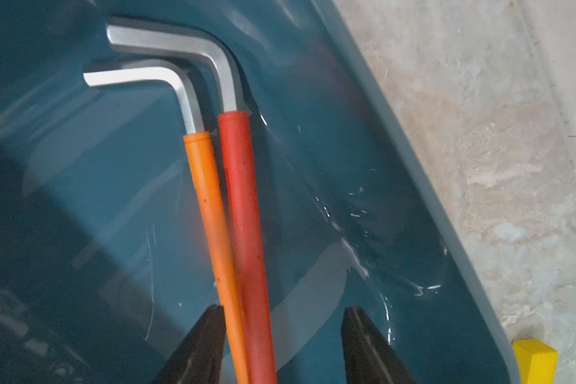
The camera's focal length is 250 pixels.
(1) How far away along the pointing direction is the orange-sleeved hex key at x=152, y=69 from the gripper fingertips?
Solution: 4.3 cm.
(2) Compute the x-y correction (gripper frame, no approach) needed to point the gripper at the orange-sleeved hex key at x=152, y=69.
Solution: Move the gripper 5.4 cm left and 7.6 cm up.
